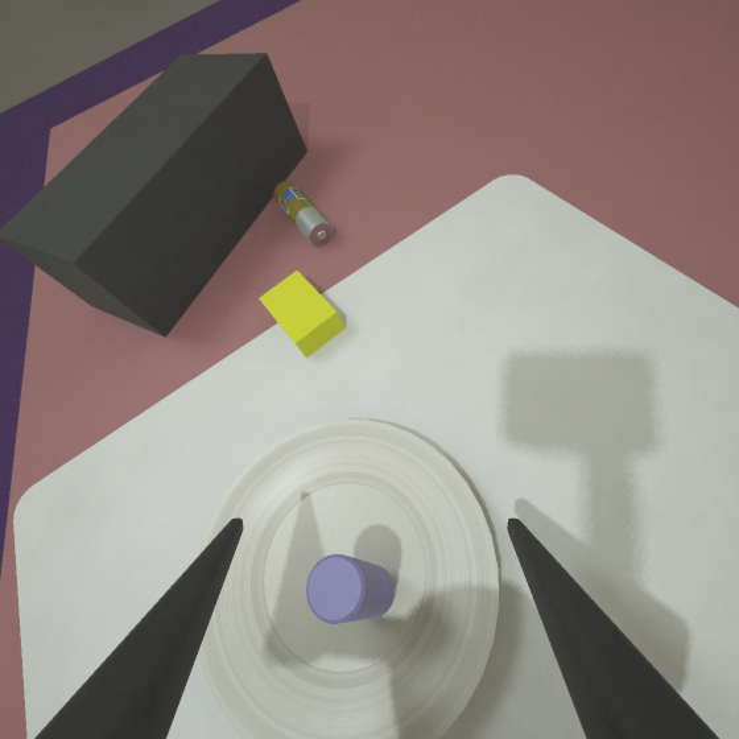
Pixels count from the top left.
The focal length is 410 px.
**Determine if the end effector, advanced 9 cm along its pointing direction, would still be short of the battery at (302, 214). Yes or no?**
yes

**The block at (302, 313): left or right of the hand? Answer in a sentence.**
To reach the block at (302, 313), the hand has to go left.

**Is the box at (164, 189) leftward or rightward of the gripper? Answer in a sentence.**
In the photo, the box at (164, 189) is found to the left of the gripper.

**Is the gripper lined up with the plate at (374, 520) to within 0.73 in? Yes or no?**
no

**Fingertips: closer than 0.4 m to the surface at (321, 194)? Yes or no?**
yes

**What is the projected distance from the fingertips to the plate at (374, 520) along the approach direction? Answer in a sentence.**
In the pointing direction, the distance still to close between the jaws and the plate at (374, 520) is 4.2 cm.

